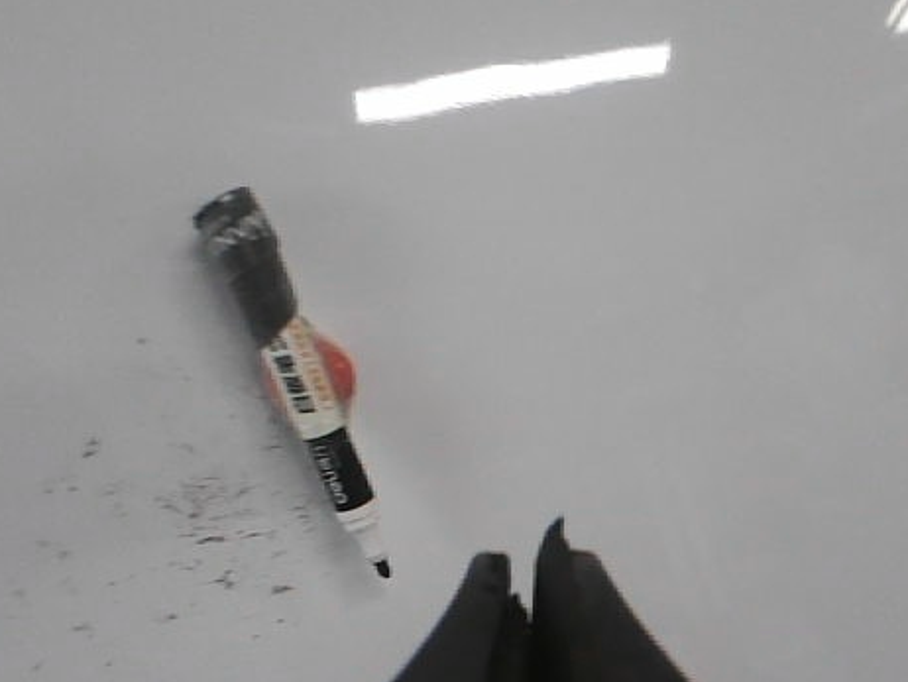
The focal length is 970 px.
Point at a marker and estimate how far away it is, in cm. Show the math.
Position in the image: (299, 358)
Opposite edges: (213, 201), (377, 502)
Apparent size = sqrt((377 - 213)^2 + (502 - 201)^2) = 343 px
Physical size: about 11.0 cm
Distance from the camera = focal length * physical size / apparent size = 970 * 11.0 / 343 = 31.1 cm
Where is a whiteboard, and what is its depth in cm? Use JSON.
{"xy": [716, 309], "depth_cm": 36.4}
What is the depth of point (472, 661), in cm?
8.4
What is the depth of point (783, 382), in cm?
37.8
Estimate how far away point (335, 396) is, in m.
0.318
